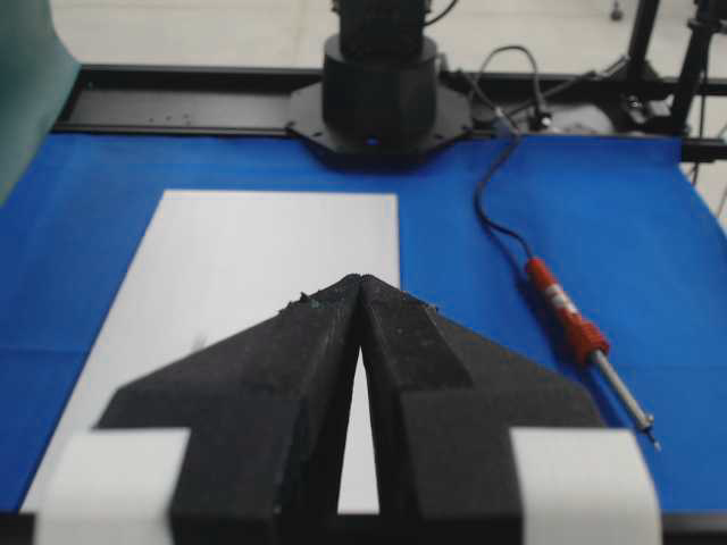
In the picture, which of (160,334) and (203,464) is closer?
(203,464)

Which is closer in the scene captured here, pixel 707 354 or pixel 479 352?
pixel 479 352

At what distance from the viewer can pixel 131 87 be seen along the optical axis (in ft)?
2.730

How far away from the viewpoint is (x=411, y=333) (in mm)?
108

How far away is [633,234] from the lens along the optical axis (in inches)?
24.75

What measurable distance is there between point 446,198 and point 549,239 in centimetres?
10.5

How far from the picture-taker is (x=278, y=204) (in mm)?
663

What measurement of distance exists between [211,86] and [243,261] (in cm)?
32.2

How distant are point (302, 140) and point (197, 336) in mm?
313

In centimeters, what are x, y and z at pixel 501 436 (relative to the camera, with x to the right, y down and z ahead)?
(1.5, 1.7, 7.1)

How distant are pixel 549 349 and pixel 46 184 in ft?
1.618

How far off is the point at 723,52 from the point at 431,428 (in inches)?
50.27

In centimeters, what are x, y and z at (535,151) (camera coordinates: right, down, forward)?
(18.8, -11.9, 73.6)

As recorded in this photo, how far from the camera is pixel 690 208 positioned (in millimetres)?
666

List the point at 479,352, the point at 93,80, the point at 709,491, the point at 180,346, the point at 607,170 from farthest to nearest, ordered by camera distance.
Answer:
the point at 93,80
the point at 607,170
the point at 180,346
the point at 709,491
the point at 479,352

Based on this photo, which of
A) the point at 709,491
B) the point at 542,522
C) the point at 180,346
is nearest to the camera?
the point at 542,522

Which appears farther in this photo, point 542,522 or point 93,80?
point 93,80

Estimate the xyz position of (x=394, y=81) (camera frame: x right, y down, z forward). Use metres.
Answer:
(0.040, -0.171, 0.659)

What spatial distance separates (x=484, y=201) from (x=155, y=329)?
12.55 inches

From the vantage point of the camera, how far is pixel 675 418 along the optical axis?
455mm

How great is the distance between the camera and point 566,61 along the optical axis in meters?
1.346

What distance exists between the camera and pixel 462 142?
755mm

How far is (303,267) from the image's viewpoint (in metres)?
0.581
